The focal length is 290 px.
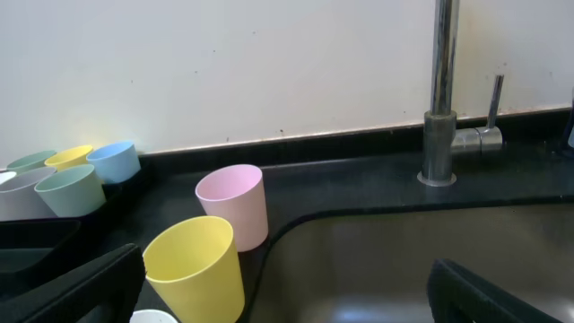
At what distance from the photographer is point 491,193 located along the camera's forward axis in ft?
1.18

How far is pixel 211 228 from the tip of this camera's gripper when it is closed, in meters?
0.19

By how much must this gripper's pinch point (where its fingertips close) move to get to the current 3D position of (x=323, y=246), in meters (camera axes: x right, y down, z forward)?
(0.050, 0.079, 0.292)

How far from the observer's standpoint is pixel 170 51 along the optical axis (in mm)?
475

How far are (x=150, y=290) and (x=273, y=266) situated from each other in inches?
5.48

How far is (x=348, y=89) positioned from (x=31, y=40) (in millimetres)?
538

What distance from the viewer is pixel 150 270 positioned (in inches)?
9.27

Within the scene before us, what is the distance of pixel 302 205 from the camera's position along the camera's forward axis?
40.3cm

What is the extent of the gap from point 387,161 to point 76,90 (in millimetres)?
556

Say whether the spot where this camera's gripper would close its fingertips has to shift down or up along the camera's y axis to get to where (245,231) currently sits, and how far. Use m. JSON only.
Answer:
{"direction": "down", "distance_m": 0.044}

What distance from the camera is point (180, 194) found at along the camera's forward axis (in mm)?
496

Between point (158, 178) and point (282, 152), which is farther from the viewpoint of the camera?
point (158, 178)

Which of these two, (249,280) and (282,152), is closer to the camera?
(249,280)

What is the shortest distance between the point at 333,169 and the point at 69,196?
385mm

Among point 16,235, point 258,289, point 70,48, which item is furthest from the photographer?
point 70,48

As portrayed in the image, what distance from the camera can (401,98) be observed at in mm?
460

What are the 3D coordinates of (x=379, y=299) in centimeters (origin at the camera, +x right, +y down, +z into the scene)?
(13.0, 18.6, 40.2)

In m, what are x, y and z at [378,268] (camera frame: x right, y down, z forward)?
(0.127, 0.142, 0.399)

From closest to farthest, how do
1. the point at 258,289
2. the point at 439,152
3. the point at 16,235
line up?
1. the point at 258,289
2. the point at 439,152
3. the point at 16,235

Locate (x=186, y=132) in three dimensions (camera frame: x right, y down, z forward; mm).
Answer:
(-180, -58, 530)

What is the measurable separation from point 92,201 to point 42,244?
0.10m

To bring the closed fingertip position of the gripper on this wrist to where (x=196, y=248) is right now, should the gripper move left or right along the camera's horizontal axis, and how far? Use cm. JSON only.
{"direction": "left", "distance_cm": 8.4}

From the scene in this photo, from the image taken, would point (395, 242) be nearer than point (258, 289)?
No

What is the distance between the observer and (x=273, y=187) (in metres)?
0.46

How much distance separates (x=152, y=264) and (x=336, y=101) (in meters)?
0.35

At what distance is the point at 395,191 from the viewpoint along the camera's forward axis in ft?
1.30

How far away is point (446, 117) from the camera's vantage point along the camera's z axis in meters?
0.36
